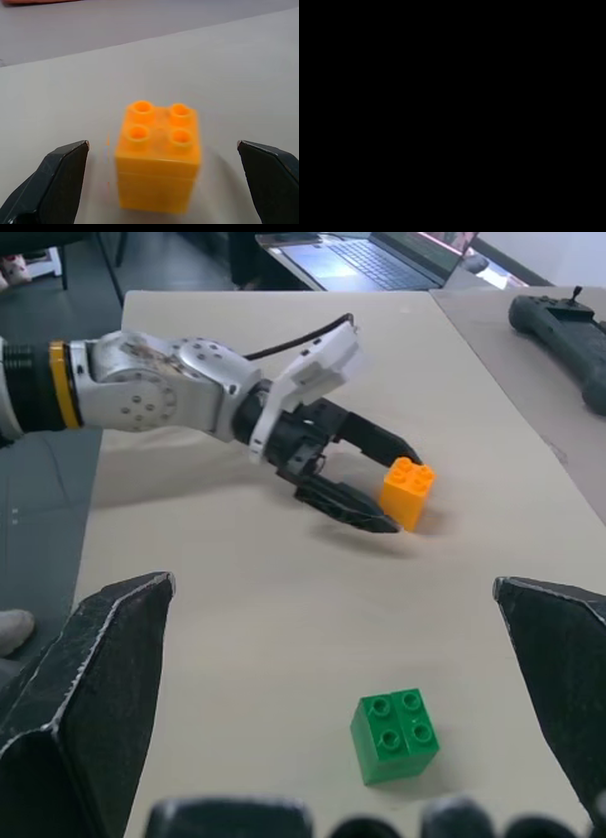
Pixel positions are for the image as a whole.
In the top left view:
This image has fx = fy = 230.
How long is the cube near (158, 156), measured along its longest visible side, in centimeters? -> 4.8 centimeters
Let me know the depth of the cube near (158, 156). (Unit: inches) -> 3.2 inches
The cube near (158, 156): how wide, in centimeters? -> 3.1 centimeters
